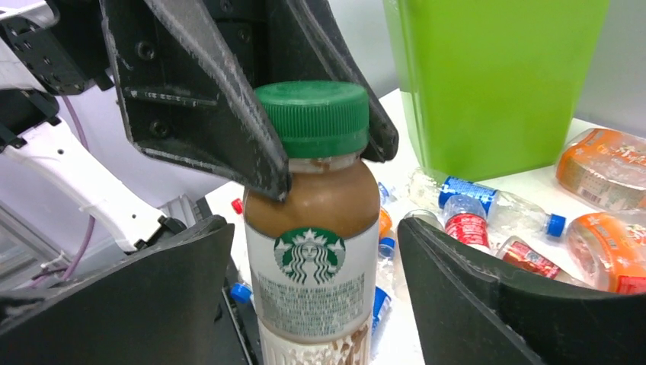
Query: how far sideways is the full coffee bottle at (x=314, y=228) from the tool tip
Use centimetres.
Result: 0.1 cm to the right
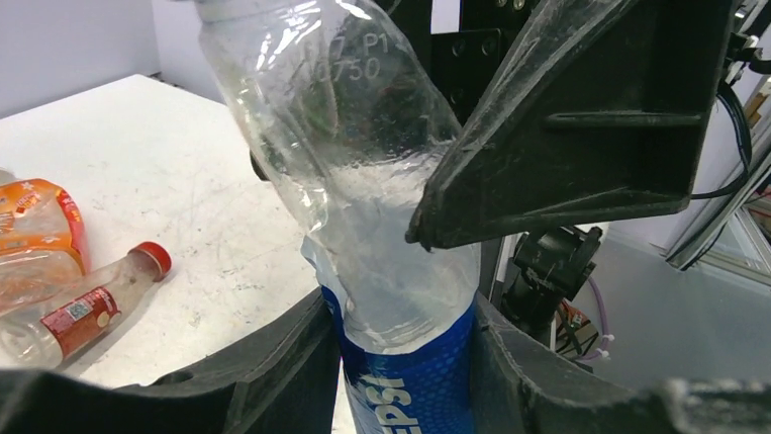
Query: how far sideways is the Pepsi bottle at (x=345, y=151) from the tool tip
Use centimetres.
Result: 0.9 cm to the left
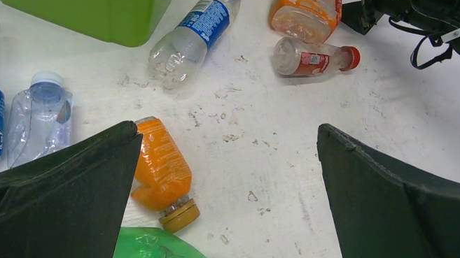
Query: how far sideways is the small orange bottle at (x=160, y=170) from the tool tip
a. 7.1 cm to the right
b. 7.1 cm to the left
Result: b.
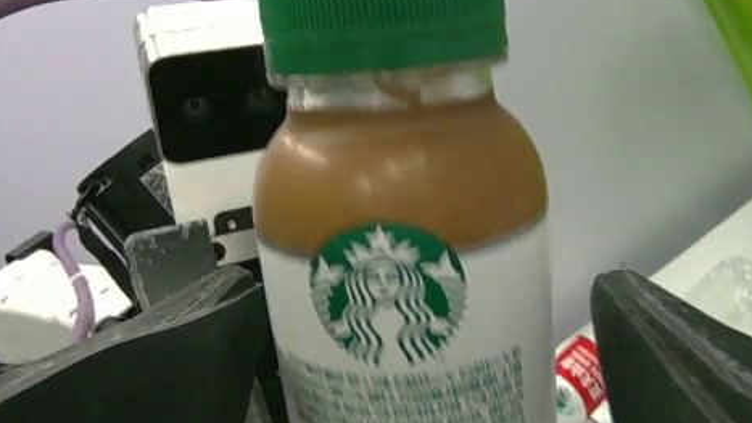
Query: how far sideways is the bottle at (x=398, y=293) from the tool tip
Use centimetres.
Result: 0.3 cm to the left
